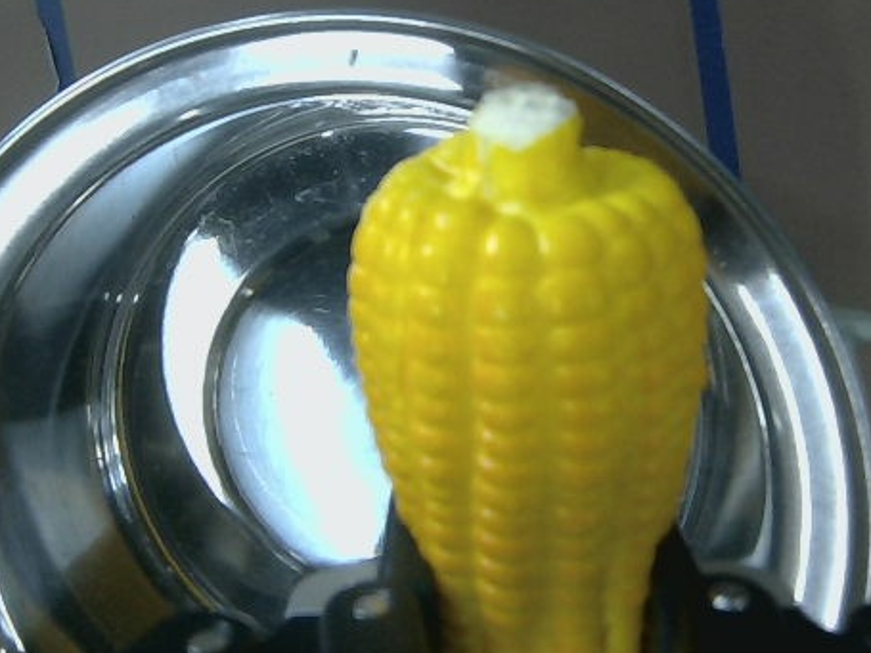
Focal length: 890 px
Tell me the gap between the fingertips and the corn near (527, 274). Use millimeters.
About 76 mm.

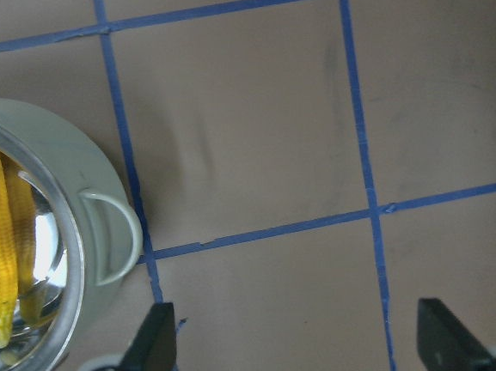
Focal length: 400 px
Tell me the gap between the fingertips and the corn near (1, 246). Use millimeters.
About 294 mm.

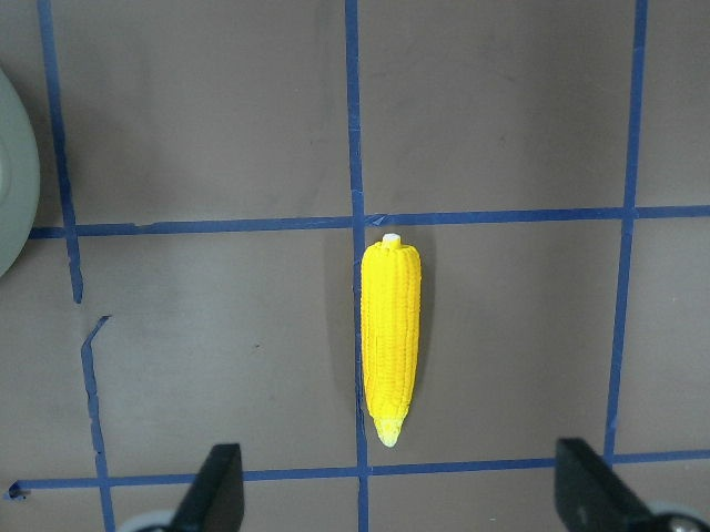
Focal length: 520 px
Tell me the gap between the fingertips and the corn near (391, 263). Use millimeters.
About 252 mm.

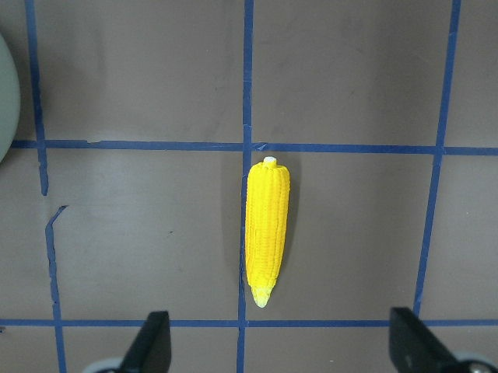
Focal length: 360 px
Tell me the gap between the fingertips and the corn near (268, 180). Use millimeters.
About 246 mm.

